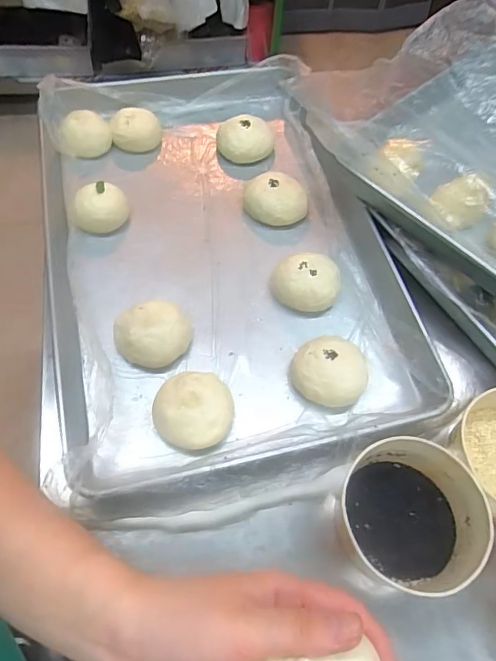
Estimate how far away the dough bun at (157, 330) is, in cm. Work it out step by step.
Opposite edges: (113, 334), (193, 334)
Real size ~ 9.0 cm
Size in the image = 193 - 113 = 80 px
Focal length ~ 480 px
Distance = focal length * real size / size in the image = 480 * 9.0 / 80 = 54.0 cm
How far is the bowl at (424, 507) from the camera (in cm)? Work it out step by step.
Opposite edges: (415, 436), (415, 595)
Real size ~ 15.0 cm
Size in the image = 595 - 436 = 159 px
Distance = focal length * real size / size in the image = 480 * 15.0 / 159 = 45.3 cm
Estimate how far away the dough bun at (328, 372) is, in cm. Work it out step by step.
Opposite edges: (288, 372), (368, 372)
Real size ~ 8.9 cm
Size in the image = 368 - 288 = 80 px
Distance = focal length * real size / size in the image = 480 * 8.9 / 80 = 53.4 cm
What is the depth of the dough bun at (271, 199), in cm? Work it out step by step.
Opposite edges: (242, 200), (308, 200)
Real size ~ 9.1 cm
Size in the image = 308 - 242 = 66 px
Distance = focal length * real size / size in the image = 480 * 9.1 / 66 = 66.2 cm
